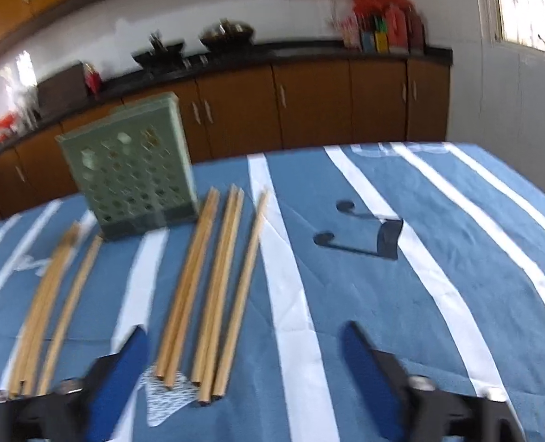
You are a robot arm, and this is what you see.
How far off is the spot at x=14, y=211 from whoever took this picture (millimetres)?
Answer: ~1291 millimetres
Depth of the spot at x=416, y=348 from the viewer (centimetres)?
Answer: ~16.8 centimetres
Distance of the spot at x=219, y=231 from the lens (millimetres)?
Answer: ~300 millimetres
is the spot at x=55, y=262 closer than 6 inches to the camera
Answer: no
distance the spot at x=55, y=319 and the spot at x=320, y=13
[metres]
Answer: ~2.152 metres
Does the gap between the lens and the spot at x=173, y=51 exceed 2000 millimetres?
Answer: no
